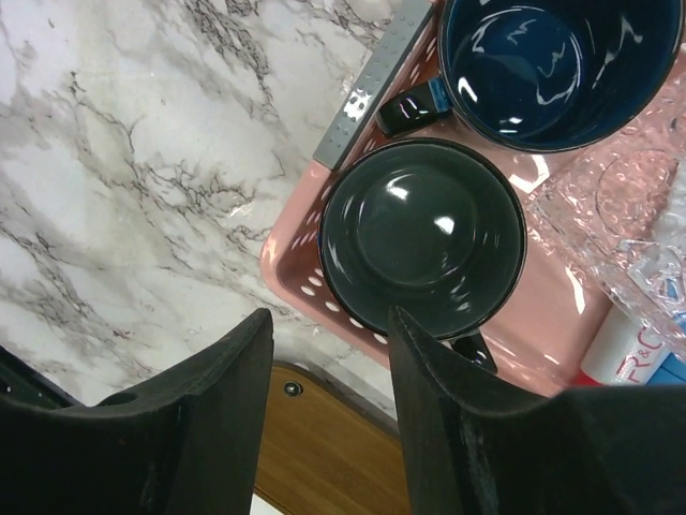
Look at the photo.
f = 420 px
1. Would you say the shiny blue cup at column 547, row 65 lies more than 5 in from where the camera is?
Yes.
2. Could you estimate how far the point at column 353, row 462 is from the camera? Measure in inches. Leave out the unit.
11.2
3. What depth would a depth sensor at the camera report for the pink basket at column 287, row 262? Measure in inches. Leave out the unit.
8.2
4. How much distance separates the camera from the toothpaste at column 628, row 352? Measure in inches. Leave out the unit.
9.4
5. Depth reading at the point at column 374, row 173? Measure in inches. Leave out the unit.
7.4
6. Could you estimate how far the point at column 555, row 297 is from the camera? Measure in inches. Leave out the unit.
10.5
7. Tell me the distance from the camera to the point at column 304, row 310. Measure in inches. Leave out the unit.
8.1
